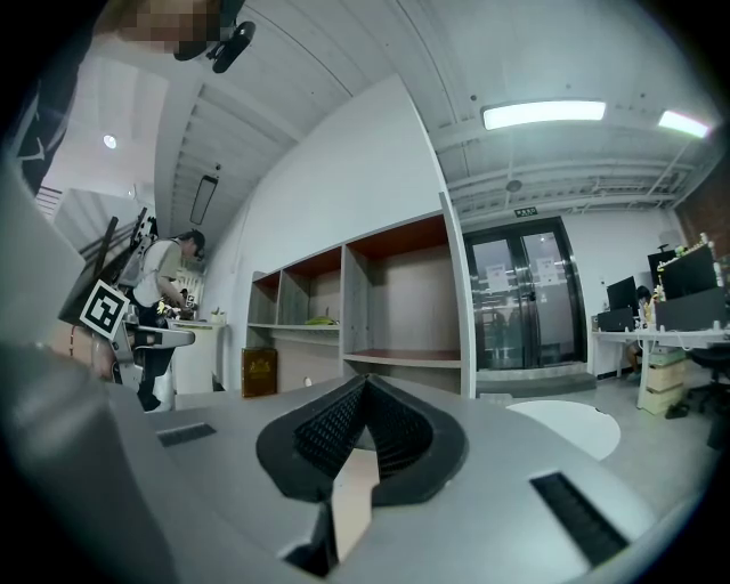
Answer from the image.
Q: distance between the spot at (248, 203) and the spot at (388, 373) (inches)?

97.7 in.

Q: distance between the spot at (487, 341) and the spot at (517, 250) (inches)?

62.7 in.

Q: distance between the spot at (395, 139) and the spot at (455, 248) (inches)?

26.3 in.

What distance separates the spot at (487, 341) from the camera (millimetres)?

2362 mm.

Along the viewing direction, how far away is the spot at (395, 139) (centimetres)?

60.1 cm.

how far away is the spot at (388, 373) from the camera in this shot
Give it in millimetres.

436 mm.

